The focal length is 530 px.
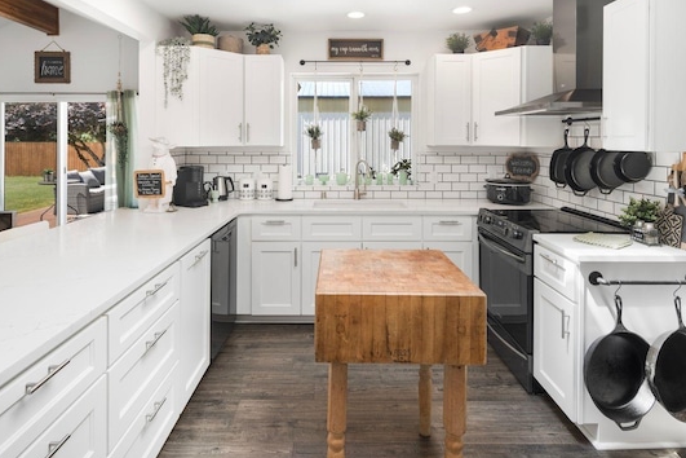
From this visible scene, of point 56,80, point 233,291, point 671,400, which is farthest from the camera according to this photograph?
point 56,80

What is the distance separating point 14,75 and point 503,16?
16.8 feet

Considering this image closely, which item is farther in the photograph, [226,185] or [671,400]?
[226,185]

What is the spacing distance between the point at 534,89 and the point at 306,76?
2.01m

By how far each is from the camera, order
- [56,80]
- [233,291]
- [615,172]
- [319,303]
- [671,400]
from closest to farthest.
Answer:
[319,303] → [671,400] → [615,172] → [233,291] → [56,80]

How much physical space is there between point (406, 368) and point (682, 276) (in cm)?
167

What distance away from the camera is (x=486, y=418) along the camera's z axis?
9.31ft

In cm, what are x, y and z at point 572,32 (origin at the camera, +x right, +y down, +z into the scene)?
(146, -125, 339)

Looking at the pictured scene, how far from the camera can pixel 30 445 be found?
1.27 m

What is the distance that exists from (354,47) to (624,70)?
2.67 meters

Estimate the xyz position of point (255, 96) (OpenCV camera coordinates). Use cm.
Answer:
(-75, -113, 449)

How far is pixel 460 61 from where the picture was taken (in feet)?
14.6

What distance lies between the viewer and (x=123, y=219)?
3.73m

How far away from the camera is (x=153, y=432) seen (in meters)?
2.26

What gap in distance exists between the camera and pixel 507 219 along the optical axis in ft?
11.7

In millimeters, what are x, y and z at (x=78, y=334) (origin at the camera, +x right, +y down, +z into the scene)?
(-759, 301, 1511)

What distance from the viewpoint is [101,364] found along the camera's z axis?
1.68m

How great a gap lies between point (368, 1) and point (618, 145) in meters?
2.15

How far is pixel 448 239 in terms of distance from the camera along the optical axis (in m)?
4.25

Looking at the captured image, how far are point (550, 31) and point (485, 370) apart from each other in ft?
8.79

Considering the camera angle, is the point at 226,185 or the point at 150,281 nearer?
the point at 150,281

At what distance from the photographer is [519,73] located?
422cm

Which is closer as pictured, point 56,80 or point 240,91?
point 240,91
